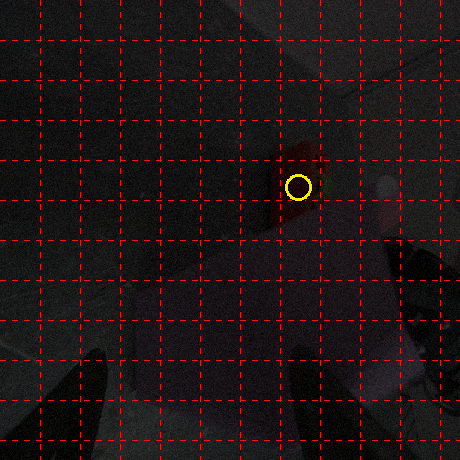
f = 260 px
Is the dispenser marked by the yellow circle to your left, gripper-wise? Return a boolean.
false

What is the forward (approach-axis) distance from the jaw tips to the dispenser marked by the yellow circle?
259 millimetres

